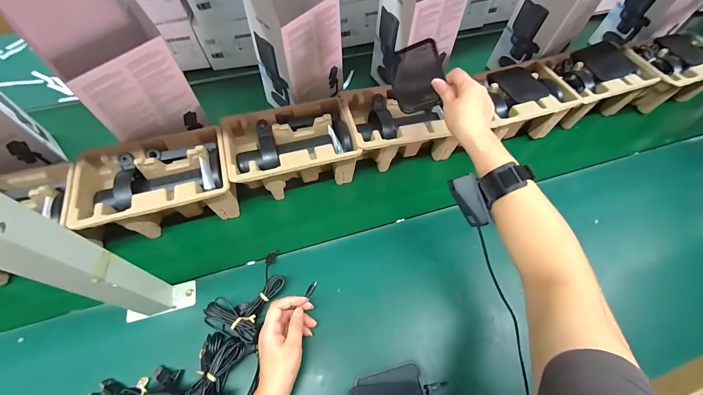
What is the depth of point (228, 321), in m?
0.421
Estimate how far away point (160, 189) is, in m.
0.463
